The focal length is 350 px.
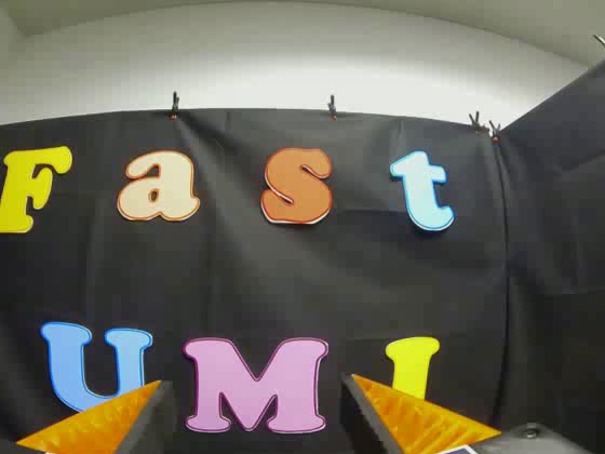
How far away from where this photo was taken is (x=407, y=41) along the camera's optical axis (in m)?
1.85

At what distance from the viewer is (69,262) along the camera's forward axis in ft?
2.56

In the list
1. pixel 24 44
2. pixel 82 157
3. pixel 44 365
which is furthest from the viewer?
pixel 24 44

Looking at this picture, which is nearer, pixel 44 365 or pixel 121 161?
pixel 44 365

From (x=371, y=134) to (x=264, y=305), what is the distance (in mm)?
656

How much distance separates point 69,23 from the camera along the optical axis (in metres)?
1.66

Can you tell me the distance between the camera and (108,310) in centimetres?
76.6

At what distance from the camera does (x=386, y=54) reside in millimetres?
1786

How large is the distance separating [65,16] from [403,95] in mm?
2291

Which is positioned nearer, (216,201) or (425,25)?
(216,201)

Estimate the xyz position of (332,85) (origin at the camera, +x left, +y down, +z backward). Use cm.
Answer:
(-16.6, -81.4, -166.0)

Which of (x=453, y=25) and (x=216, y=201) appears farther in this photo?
(x=453, y=25)

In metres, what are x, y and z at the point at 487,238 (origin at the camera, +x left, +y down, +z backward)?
(-0.555, 0.037, -0.956)

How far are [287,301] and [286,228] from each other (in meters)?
0.21

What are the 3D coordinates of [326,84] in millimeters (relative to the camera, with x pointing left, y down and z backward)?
(-139, -820, -1659)

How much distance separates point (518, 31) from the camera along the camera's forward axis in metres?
1.97

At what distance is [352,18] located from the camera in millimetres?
1870

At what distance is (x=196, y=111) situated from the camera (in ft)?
3.26

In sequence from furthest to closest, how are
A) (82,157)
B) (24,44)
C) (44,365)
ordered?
(24,44) > (82,157) > (44,365)

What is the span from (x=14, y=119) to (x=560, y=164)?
2537 millimetres

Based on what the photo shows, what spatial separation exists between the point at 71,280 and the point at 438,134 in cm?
120.4

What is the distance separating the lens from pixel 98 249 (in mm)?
806

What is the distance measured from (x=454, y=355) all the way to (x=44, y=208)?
48.37 inches
